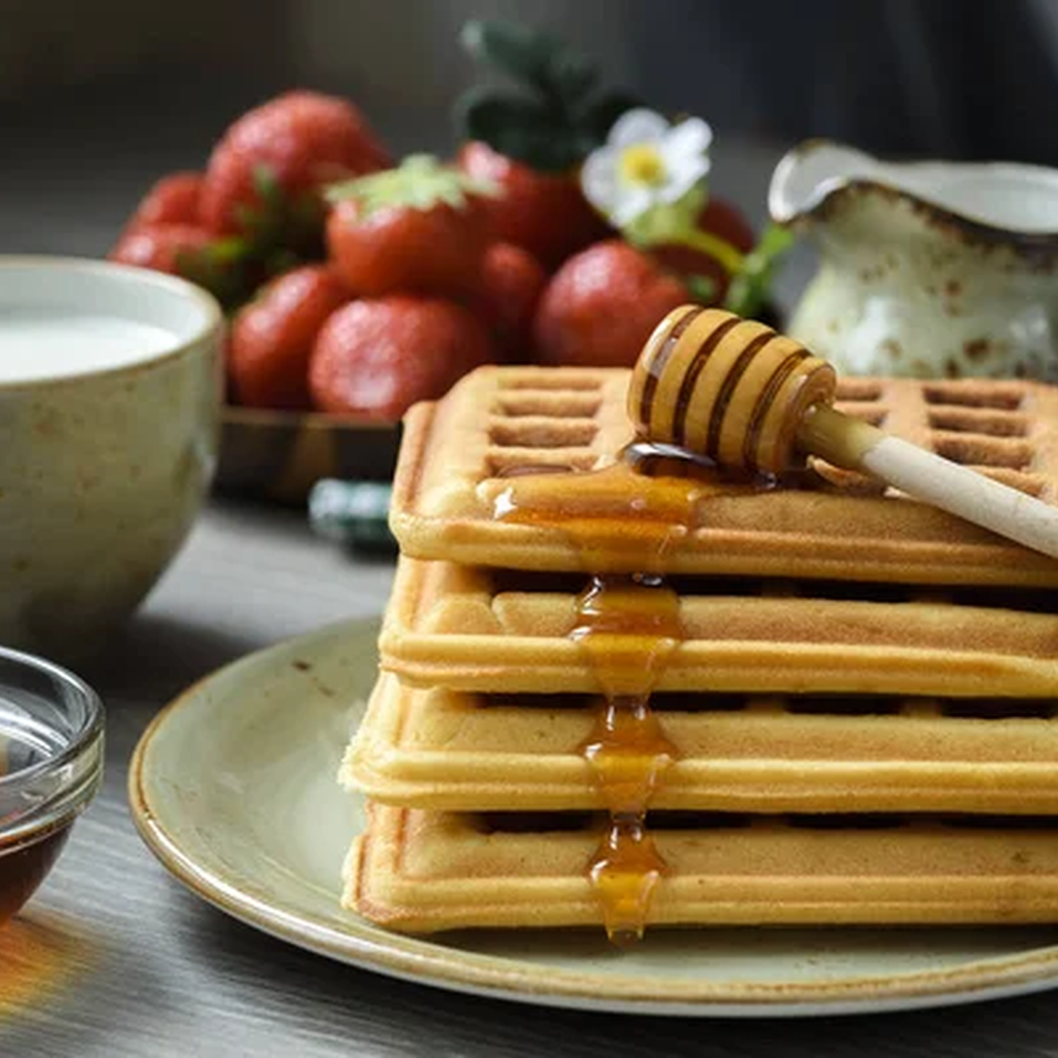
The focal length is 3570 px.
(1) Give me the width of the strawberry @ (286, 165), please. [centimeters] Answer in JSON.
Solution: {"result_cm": 4.2}
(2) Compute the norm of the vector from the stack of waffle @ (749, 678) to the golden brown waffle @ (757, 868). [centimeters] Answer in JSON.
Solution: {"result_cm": 2.8}
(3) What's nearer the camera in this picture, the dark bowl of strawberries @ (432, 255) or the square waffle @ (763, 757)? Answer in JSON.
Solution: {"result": "square waffle"}
